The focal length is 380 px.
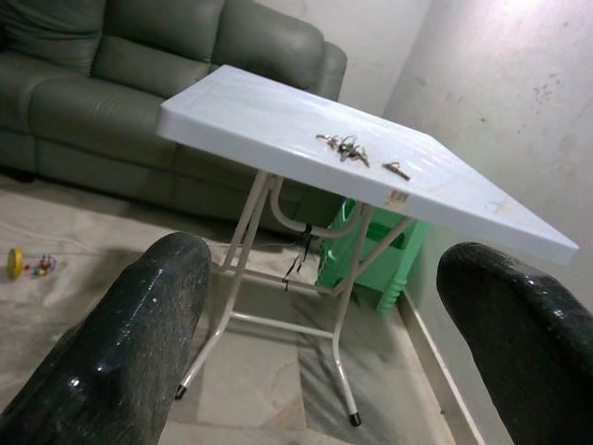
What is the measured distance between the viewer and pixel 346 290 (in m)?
1.101

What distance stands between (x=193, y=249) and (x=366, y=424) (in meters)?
1.112

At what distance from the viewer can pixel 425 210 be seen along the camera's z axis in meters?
0.601

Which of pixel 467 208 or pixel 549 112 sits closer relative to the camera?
pixel 467 208

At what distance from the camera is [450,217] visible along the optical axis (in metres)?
0.615

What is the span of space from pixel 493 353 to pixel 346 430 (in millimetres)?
1058

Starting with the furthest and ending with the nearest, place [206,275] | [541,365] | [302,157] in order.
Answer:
[302,157] → [206,275] → [541,365]

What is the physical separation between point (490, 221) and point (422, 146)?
462 mm

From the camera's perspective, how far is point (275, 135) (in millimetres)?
611

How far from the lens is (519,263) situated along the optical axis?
0.269ft

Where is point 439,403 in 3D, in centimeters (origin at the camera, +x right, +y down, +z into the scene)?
(43.4, 58.4, 117.6)

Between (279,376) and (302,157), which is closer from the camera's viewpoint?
(302,157)

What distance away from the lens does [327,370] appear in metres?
1.149

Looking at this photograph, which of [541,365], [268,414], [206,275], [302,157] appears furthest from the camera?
[268,414]

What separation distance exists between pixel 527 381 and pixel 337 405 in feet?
3.610

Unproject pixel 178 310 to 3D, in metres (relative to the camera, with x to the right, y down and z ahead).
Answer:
(-0.026, 0.019, 0.078)

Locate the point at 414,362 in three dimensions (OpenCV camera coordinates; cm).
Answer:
(39.4, 50.5, 130.8)

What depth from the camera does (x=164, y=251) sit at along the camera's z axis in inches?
3.32

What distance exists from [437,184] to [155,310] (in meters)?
0.707

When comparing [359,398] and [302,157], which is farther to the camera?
[359,398]

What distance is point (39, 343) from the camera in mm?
907

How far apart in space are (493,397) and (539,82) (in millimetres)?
1385

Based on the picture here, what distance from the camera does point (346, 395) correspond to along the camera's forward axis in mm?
1033
